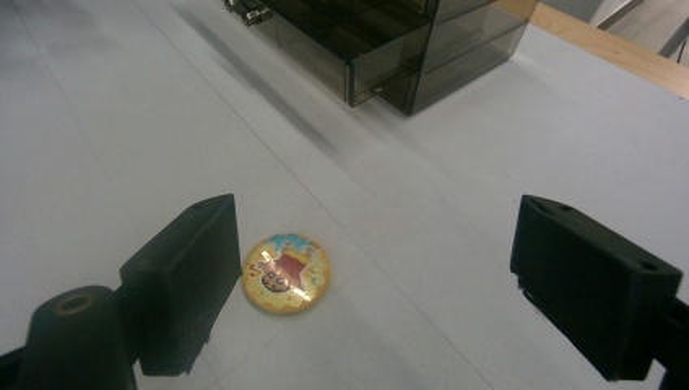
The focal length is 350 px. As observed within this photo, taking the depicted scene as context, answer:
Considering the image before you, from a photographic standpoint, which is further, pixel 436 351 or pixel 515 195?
pixel 515 195

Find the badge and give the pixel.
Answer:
(286, 272)

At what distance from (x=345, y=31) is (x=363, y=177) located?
12.9 cm

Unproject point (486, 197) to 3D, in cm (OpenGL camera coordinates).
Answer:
(8.9, -0.2, -21.9)

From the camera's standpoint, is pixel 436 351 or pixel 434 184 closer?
pixel 436 351

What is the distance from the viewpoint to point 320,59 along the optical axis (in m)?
0.206

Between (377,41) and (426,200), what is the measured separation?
0.124 m

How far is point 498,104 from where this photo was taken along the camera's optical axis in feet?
0.893

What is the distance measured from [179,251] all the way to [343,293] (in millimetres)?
122

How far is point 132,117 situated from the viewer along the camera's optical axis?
0.249 meters

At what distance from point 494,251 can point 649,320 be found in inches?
5.42

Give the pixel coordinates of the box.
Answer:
[366,41]

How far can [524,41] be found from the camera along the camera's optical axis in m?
0.330

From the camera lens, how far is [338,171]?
22.6 centimetres

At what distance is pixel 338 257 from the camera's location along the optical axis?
191 mm

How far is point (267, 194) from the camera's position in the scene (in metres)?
0.213

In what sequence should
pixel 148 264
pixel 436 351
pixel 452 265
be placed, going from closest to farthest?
1. pixel 148 264
2. pixel 436 351
3. pixel 452 265

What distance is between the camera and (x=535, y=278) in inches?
3.45

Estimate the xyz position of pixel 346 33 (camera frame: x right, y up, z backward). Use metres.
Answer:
(0.002, 0.126, -0.276)
